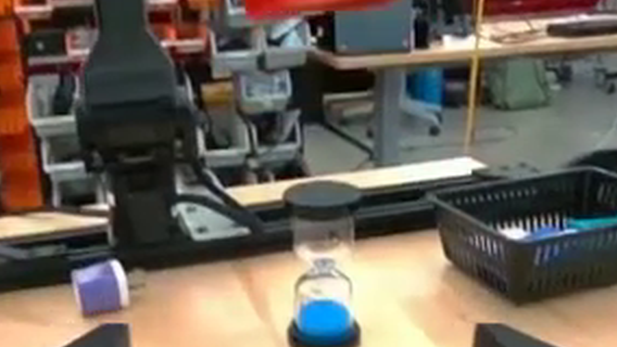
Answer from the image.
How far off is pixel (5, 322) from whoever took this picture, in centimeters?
47 cm
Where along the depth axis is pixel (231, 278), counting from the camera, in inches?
21 in
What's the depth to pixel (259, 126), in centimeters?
221 cm
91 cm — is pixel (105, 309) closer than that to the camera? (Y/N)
Y
